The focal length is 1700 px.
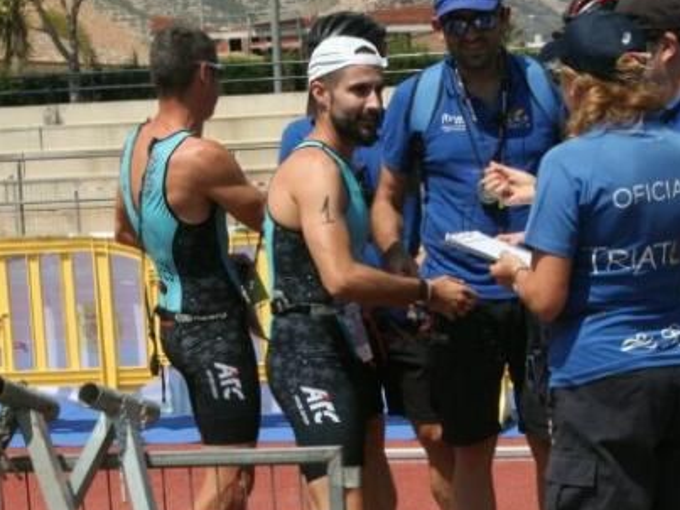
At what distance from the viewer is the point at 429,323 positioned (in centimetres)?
576

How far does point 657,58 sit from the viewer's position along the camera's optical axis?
5.03 meters

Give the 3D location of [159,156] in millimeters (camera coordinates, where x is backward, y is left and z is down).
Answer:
(-5914, 618, -338)

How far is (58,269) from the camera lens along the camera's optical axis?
11006 mm

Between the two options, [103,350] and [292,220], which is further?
[103,350]

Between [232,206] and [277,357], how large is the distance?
63 centimetres

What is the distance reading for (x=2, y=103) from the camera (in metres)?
37.8

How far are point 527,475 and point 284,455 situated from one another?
224 inches

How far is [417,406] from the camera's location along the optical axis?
5.98 meters

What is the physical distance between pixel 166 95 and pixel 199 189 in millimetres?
369

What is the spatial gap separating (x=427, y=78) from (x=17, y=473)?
2717 mm

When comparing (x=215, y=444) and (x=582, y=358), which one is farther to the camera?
(x=215, y=444)

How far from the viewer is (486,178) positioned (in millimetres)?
5166

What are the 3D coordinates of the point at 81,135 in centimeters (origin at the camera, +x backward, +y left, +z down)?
(-3289, 490, -226)

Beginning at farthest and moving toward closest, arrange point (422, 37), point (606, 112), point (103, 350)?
point (422, 37) → point (103, 350) → point (606, 112)

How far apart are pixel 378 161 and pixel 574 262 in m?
2.23

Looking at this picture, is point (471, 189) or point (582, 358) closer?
point (582, 358)

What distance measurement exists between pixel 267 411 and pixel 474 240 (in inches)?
274

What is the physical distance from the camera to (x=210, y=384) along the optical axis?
234 inches

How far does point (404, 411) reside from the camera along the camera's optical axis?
6104 mm

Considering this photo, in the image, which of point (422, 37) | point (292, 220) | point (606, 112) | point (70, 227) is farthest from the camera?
point (422, 37)

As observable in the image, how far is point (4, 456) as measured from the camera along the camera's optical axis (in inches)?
144

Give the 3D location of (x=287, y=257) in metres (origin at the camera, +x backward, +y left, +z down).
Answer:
(-5.58, 0.17, 0.01)
